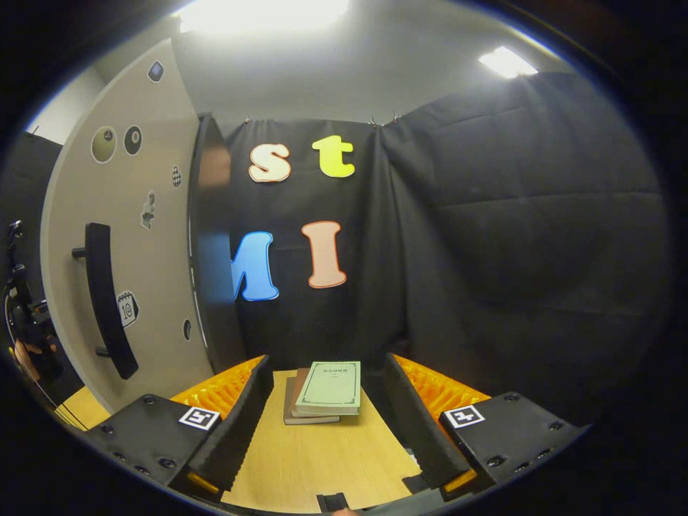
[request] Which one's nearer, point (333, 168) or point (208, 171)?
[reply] point (208, 171)
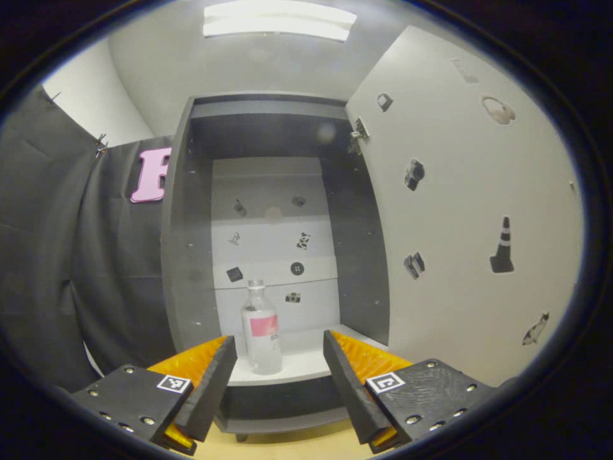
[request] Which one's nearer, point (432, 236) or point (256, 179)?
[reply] point (432, 236)
